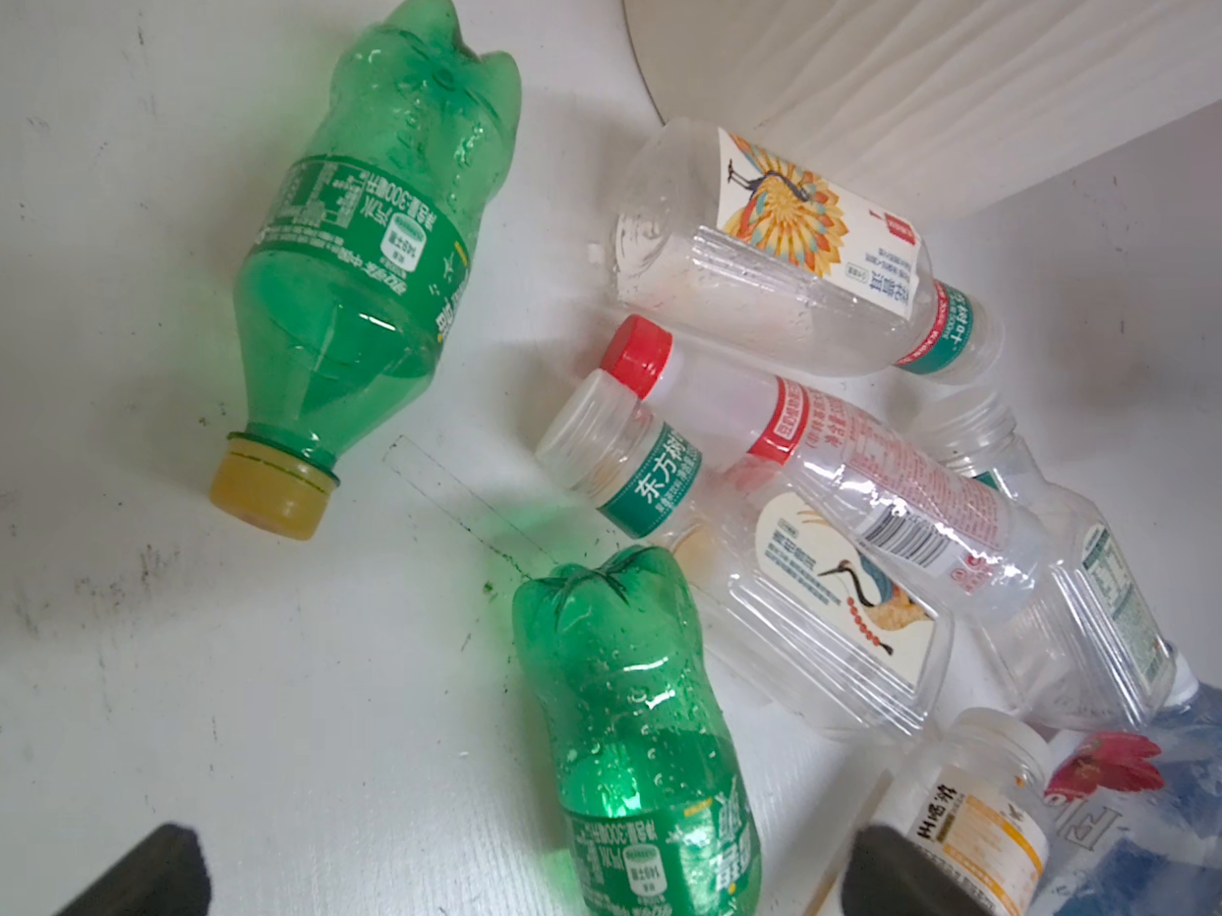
> In standard pixel coordinates, does the green yellow-capped plastic bottle at (349, 283) have a smaller x-coordinate than the white cap at (998, 725)?
yes
> If a vertical line is drawn on the image halfway between the white cap at (998, 725) and the yellow cap at (277, 492), is the yellow cap at (277, 492) to its left or right?
left
> Suppose you skip the white cap at (998, 725) except when it is nearer the camera than the yellow cap at (277, 492). Do you skip the white cap at (998, 725)?
yes
